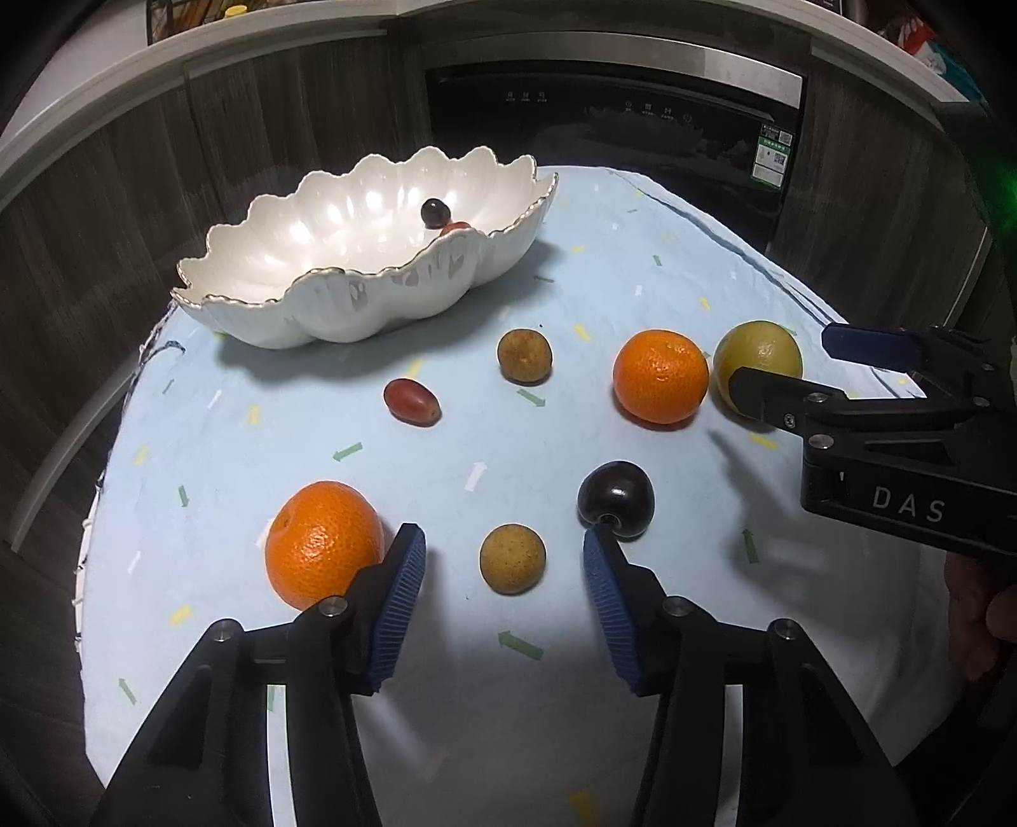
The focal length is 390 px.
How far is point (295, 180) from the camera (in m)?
0.441
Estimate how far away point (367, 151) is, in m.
0.513
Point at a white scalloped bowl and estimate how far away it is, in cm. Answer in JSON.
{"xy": [361, 242], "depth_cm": 30.7}
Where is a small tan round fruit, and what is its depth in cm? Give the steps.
Pixel: (513, 558)
Endpoints: (479, 559), (545, 559)
Size in the image = 545 - 479 = 66 px
Physical size: about 2.2 cm
Depth = focal length * physical size / size in the image = 390 * 2.2 / 66 = 13.0 cm
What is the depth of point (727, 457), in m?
0.157
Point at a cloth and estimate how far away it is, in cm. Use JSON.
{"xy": [478, 733], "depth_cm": 9.8}
